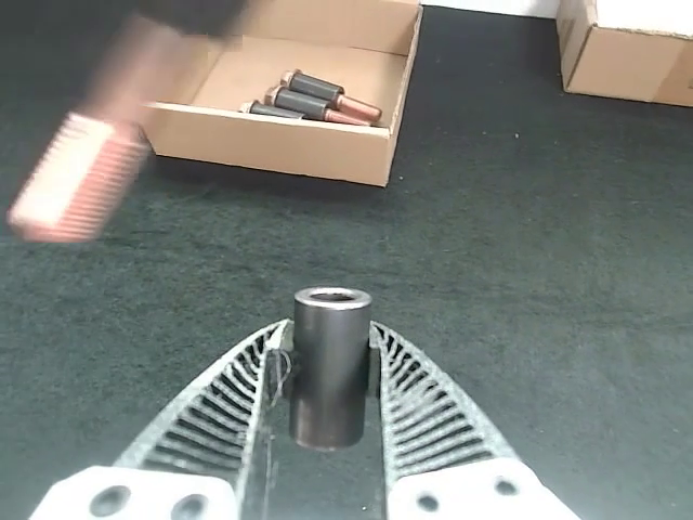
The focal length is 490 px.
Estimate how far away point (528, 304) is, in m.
0.254
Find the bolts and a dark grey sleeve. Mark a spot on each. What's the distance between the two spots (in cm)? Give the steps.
Bolts: at (315, 99), depth ≈ 33.7 cm
Dark grey sleeve: at (331, 363), depth ≈ 12.0 cm
Gap in the image plane ≈ 13.8 cm
Depth gap = 33.7 - 12.0 = 21.7 cm
Distance = sqrt(gap in the image plane^2 + depth gap^2) = sqrt(13.8^2 + 21.7^2) = 25.7 cm
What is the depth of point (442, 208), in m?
0.297
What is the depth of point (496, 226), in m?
0.289
